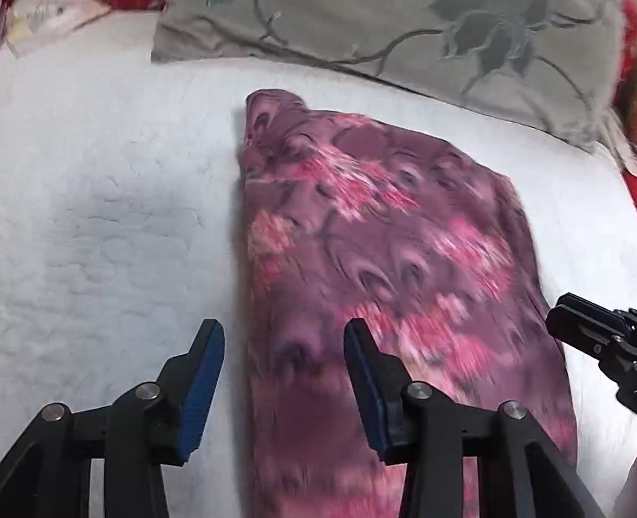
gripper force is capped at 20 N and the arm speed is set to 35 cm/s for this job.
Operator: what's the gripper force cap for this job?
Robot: the gripper force is capped at 20 N.
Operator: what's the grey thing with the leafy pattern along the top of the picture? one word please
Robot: pillow
Operator: Which sits in front relative to the camera, the spot at (316, 98) or the spot at (86, 184)?
Robot: the spot at (86, 184)
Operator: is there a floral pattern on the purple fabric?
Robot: yes, it has pink flowers on it.
Operator: Give me the range from the camera to the spot at (268, 465).
Robot: 4.3 inches
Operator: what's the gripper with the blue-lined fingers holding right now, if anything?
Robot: nothing, its fingers are open
Operator: What's the camera depth reading for the white bed cover @ (57, 223)?
Robot: 6.4 inches
